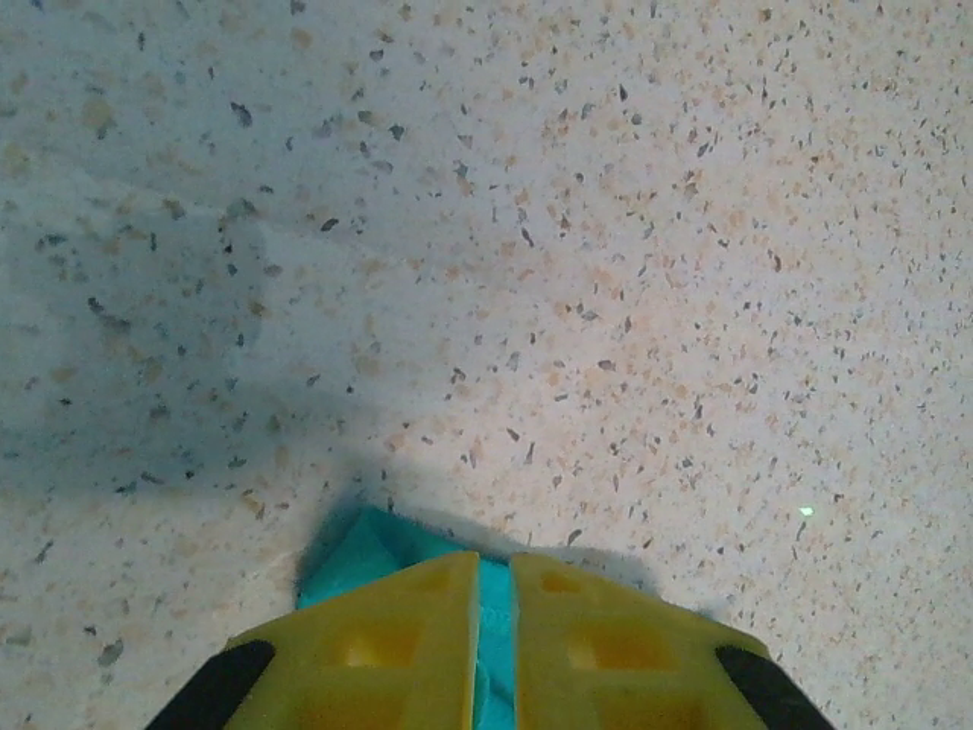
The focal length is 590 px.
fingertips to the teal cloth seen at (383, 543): 1 in
